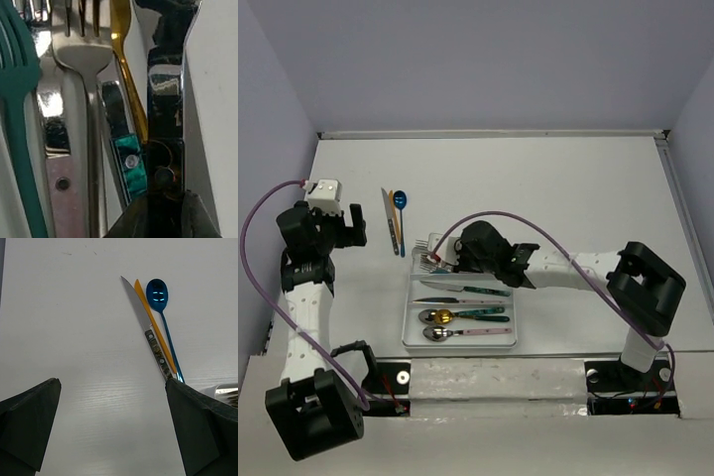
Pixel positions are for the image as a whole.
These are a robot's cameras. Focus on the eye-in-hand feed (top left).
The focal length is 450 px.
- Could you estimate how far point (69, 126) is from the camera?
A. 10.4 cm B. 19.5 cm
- B
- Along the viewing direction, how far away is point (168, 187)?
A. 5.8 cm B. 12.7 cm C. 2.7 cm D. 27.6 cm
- B
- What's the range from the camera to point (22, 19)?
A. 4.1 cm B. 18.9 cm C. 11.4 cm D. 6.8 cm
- B
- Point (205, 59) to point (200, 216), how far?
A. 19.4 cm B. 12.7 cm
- B
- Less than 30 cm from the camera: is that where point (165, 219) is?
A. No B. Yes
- B
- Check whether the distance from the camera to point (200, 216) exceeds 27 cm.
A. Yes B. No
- B
